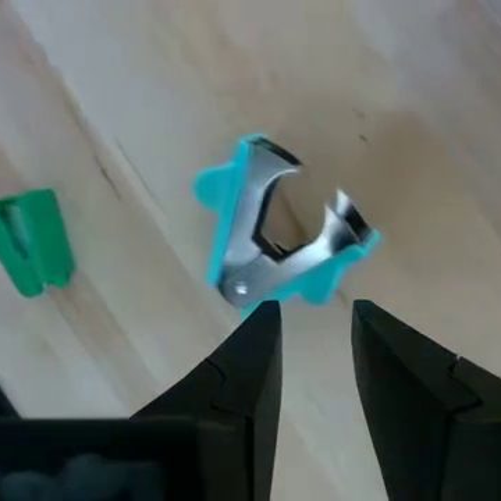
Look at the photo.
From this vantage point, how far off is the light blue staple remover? about 11.4 cm
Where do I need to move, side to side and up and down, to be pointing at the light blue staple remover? left 1.6 cm and up 1.0 cm
